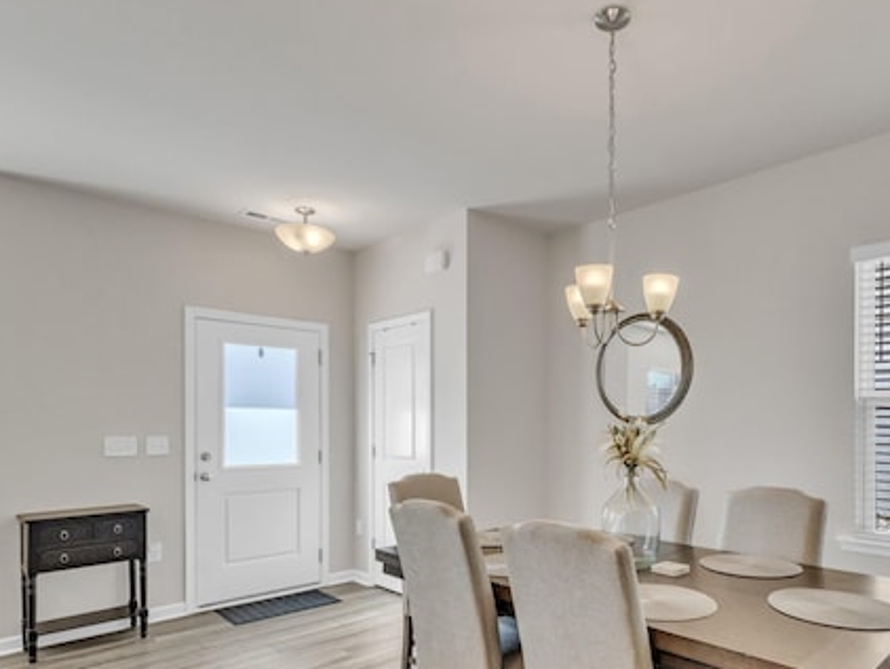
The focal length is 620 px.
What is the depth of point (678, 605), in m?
1.89
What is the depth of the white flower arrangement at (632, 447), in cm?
234.0
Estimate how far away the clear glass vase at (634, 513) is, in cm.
239.3
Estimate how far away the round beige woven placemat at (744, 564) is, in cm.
235.4
